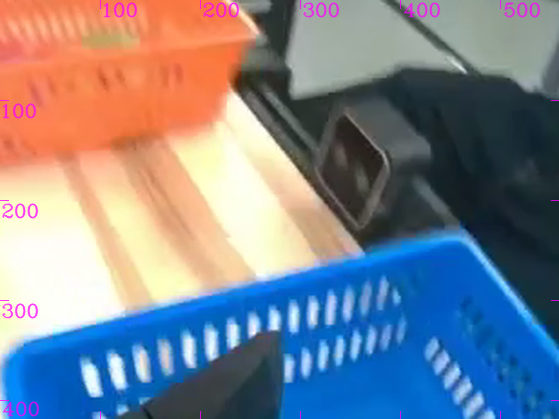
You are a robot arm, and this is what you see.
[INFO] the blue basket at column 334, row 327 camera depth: 20.8 centimeters
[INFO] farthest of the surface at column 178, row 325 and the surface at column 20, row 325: the surface at column 20, row 325
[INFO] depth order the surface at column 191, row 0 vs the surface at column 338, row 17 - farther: the surface at column 338, row 17
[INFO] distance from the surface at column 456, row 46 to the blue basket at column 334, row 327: 229.9 centimeters
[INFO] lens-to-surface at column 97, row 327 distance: 16.9 centimeters
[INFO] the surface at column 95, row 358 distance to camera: 17.0 centimeters
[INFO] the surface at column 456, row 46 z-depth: 229.2 centimeters
